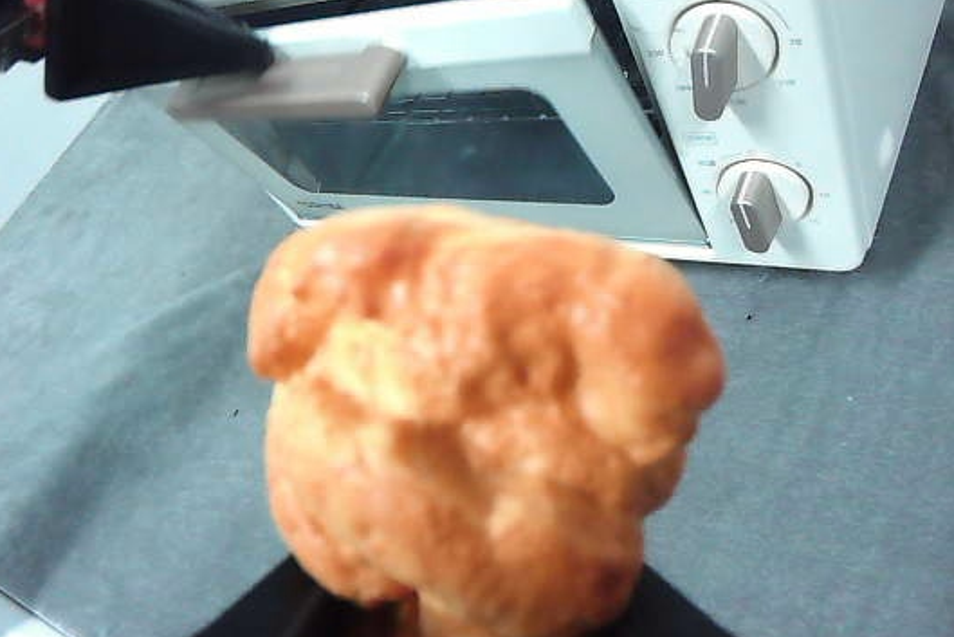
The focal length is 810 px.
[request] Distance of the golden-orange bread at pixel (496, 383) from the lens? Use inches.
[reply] The depth is 3.1 in.
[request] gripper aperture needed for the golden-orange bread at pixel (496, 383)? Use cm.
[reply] Around 4.6 cm across.
